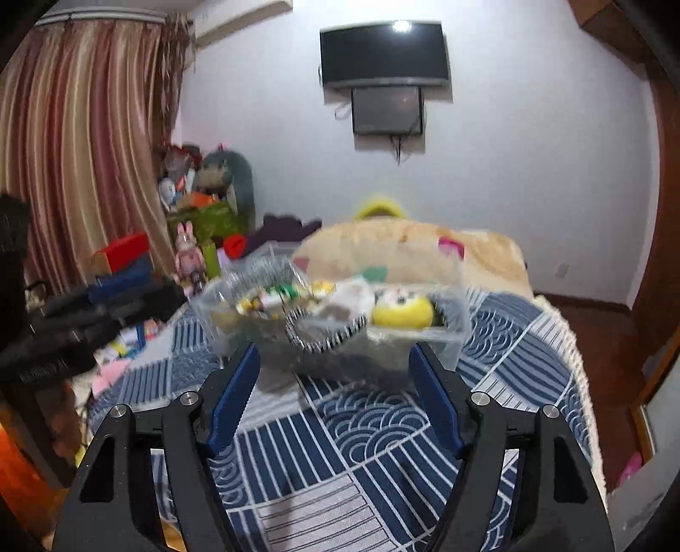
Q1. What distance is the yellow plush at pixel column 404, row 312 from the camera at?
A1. 190 mm.

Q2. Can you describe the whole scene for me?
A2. A clear plastic bin holding a yellow plush and other small items sits on a blue and white patterned cloth, with the gripper's two dark jaws in the foreground. Behind it, a dark screen hangs on a pale wall, and striped curtains hang on the left. Toys and other colourful items are piled near the curtains.

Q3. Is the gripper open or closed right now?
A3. The gripper is open, with its two jaws apart.

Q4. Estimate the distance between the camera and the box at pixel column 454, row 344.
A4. Depth: 167 mm.

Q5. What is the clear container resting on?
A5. A blue and white patterned cloth

